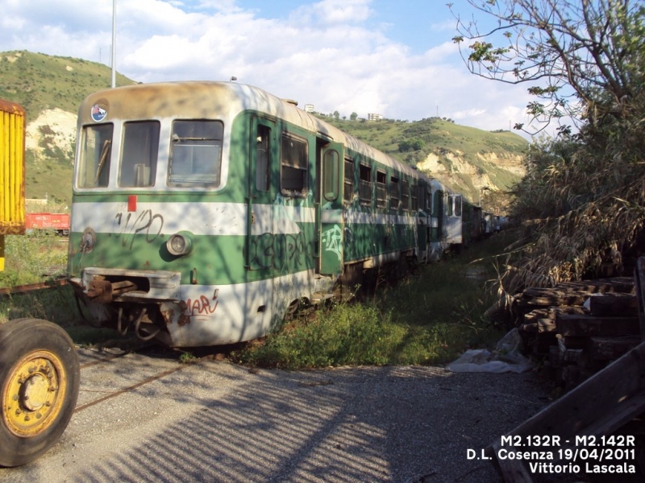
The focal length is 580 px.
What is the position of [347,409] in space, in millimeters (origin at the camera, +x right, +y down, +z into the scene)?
(218, 1489, 5133)

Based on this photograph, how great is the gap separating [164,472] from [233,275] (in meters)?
2.57

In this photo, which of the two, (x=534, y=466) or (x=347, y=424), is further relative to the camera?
(x=347, y=424)

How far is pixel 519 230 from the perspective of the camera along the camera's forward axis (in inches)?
557

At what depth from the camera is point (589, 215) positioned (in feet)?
28.1

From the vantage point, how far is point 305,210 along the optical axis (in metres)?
7.95

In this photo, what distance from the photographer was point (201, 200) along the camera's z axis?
6.14 m

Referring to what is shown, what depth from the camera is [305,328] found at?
7.53 metres

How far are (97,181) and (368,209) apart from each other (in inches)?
206

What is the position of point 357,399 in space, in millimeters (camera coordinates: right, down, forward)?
(327, 1478, 5406)

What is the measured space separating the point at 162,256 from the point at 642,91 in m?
7.46

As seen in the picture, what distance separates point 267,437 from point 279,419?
1.31ft

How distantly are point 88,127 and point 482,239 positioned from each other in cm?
3298

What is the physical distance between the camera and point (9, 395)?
3.86 meters

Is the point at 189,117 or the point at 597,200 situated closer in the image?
the point at 189,117

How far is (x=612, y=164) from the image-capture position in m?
8.56

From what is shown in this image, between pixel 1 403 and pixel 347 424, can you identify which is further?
pixel 347 424

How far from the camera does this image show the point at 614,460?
12.3ft

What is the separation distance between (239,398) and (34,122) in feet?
212

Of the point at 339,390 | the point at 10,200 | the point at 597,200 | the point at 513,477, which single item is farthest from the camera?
the point at 597,200

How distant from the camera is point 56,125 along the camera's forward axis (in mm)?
63469

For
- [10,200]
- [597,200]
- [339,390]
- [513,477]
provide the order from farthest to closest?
1. [597,200]
2. [339,390]
3. [10,200]
4. [513,477]

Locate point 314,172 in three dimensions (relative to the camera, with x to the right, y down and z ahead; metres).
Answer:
(-0.12, -0.98, 8.22)
